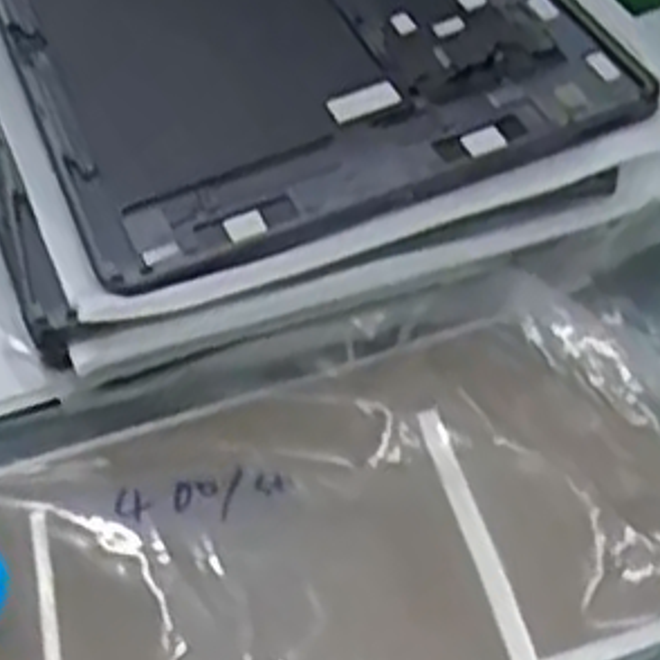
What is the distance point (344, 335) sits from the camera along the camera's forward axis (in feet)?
1.290

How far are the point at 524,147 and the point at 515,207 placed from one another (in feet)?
0.080

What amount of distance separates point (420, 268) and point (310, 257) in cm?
2.9

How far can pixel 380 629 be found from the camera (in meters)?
0.314

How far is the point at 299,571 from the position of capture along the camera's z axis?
0.325 meters

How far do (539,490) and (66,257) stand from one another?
14.0 cm

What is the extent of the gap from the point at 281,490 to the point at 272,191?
88mm

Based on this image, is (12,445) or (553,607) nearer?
(553,607)

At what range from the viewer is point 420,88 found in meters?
0.407

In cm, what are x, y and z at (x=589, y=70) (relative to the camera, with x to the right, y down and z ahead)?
(7.7, -7.7, 40.2)

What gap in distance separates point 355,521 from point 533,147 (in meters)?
0.119

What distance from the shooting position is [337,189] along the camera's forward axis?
380 millimetres

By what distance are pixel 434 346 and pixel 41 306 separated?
0.109m

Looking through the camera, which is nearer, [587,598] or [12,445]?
[587,598]

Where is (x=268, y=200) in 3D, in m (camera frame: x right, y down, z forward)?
(-0.017, -0.036, 0.383)

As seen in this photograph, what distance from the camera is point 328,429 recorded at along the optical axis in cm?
36.0

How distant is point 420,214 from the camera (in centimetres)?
37.0

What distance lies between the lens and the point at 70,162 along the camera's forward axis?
401mm

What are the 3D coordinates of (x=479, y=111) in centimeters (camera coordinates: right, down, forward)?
(4.3, -6.4, 39.6)

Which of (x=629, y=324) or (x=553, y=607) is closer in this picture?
(x=553, y=607)

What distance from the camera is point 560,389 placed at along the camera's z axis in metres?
0.353
